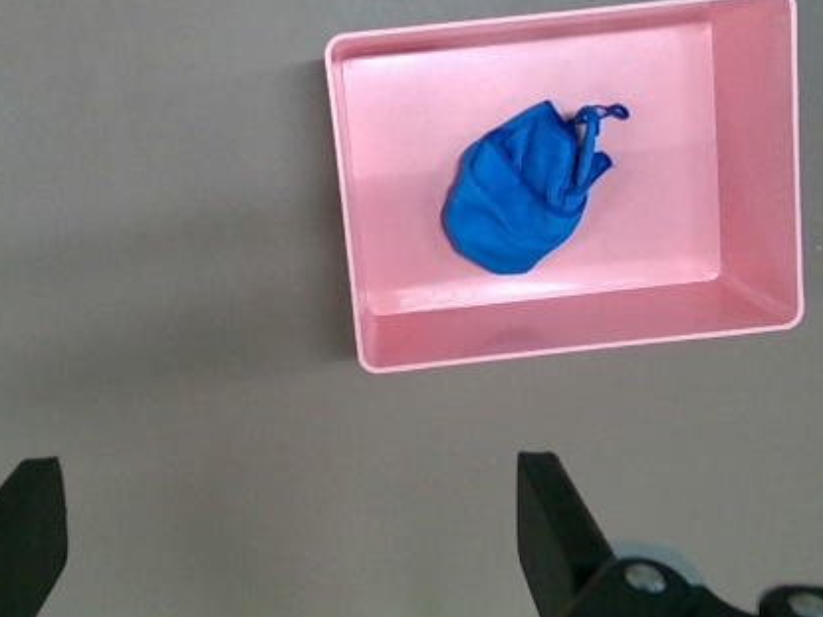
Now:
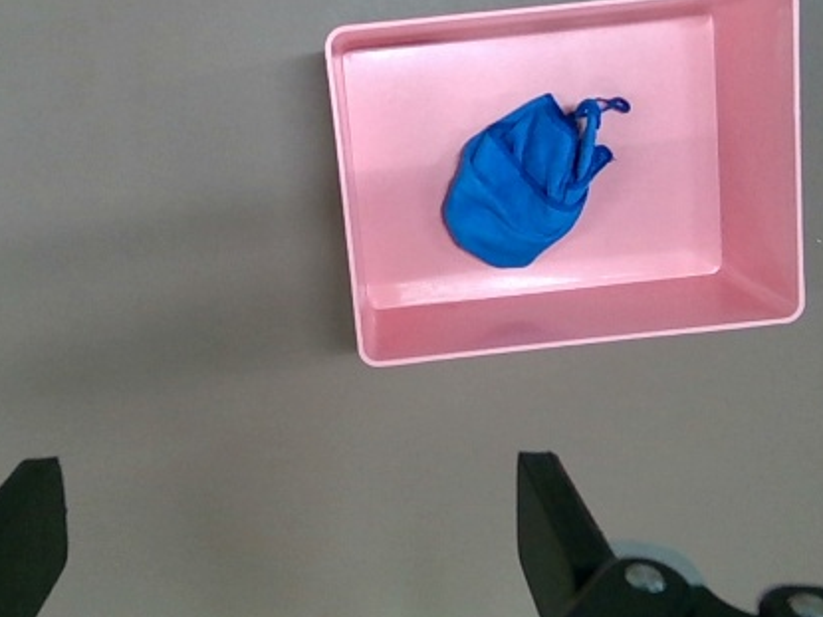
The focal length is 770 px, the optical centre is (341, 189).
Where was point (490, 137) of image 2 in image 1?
[489, 144]
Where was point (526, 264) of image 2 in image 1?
[525, 271]
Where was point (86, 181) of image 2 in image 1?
[86, 188]
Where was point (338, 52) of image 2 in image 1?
[337, 60]
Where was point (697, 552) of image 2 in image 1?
[697, 559]
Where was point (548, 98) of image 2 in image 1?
[547, 105]
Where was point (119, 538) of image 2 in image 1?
[119, 545]
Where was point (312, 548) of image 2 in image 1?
[312, 555]
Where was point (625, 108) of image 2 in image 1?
[624, 114]
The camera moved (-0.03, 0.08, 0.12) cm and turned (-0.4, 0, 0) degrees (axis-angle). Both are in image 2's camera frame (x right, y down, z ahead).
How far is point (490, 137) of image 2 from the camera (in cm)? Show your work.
Match in image 1: (489, 144)
Lens distortion: small
Corrected for the turn = (489, 144) rotated by (0.4, 0, 0) degrees = (489, 139)
Parallax in y = 139 - 137 = 2 px, too small to triangulate
Estimated depth ≈ 61.1 cm
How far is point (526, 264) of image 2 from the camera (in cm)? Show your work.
Match in image 1: (525, 271)
Lens distortion: small
Corrected for the turn = (525, 271) rotated by (0.4, 0, 0) degrees = (525, 266)
Parallax in y = 266 - 264 = 2 px, too small to triangulate
Estimated depth ≈ 62.2 cm
